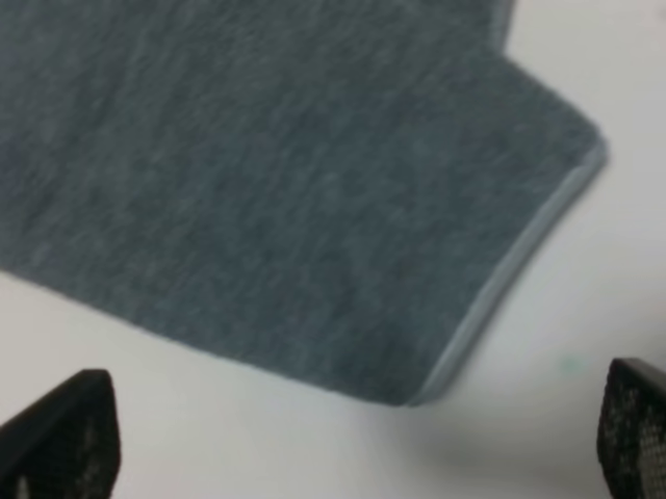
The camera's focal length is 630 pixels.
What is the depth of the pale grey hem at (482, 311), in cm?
25.5
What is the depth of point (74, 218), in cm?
25.4
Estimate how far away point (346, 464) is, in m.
0.30
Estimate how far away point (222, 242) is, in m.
0.26
